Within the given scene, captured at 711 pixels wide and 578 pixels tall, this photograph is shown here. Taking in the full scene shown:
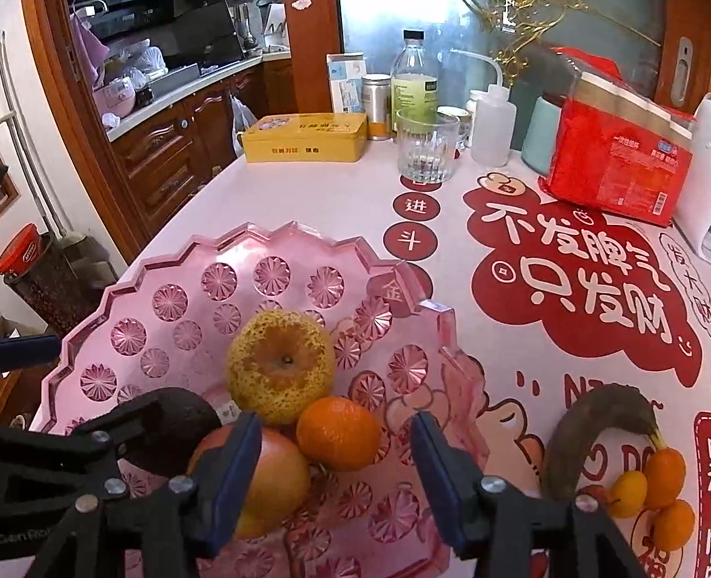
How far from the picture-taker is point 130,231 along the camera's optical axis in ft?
3.207

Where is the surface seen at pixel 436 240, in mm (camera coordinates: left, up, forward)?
(-84, 51, 342)

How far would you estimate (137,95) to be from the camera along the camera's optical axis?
0.953 m

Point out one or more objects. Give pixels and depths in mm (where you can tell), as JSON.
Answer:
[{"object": "yellow tin", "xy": [304, 137], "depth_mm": 456}, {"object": "speckled yellow pear", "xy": [280, 365], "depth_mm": 176}, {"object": "ribbed glass", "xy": [426, 145]}, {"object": "pink cut-glass bowl", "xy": [181, 282]}, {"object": "blackened banana", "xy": [593, 431], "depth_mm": 172}, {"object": "red package", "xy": [621, 167]}]

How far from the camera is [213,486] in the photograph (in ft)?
0.223

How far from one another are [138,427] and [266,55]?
7.220ft

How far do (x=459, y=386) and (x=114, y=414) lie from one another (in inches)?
6.29

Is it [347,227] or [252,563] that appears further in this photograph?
[347,227]

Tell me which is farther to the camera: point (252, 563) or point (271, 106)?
point (271, 106)

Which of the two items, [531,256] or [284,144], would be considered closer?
[531,256]

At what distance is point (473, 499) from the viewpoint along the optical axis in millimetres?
65

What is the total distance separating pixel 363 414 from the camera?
16.2 centimetres

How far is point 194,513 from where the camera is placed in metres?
0.059

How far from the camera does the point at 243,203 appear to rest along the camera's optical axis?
0.408 meters

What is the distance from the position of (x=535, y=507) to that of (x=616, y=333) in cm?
28.9

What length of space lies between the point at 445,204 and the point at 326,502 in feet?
1.125

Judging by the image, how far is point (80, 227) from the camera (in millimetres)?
965

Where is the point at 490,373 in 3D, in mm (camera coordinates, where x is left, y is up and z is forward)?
(-103, -61, 235)
